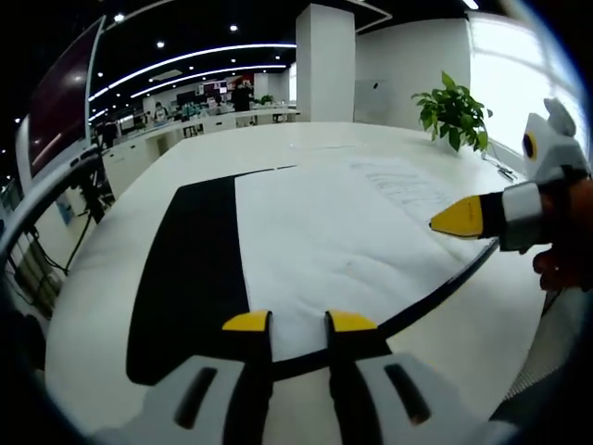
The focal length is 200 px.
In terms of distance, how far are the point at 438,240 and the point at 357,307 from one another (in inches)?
4.77

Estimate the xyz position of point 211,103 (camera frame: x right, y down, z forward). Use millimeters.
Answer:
(-2064, -2820, 3657)

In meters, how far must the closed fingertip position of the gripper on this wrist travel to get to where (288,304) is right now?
0.017

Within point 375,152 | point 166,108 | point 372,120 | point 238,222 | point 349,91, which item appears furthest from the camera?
point 166,108

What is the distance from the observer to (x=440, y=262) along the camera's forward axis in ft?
0.469

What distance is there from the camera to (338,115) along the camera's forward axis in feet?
8.543

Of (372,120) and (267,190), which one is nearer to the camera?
(267,190)

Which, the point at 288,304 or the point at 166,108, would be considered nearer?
the point at 288,304

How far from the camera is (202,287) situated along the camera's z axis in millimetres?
139

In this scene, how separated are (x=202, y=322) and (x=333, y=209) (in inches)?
6.94

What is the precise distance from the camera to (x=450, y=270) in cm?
13.4

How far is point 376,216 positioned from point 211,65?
6.917 meters

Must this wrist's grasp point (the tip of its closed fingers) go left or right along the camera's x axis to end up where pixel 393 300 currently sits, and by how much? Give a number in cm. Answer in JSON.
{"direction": "right", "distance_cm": 6.5}

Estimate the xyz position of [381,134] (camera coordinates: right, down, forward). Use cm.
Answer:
(36.0, -38.4, 73.9)

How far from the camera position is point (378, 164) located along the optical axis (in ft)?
1.155

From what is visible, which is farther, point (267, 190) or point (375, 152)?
point (375, 152)

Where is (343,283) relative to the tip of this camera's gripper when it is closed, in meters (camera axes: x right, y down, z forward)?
(0.030, -0.013, 0.025)

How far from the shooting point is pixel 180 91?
4.566 m

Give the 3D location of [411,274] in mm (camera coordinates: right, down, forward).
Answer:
(93, 43, 138)

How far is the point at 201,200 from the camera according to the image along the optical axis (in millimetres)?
260

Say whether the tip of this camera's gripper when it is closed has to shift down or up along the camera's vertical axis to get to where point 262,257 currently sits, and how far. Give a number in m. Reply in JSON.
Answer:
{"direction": "up", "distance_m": 0.028}

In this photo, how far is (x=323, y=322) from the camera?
4.55 inches

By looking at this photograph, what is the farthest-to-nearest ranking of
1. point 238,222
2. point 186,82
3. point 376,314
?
point 186,82
point 238,222
point 376,314

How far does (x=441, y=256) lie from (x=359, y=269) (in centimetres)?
8.8

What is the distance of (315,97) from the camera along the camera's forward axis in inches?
91.65

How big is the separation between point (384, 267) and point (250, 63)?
725.1 cm

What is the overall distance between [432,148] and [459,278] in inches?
28.99
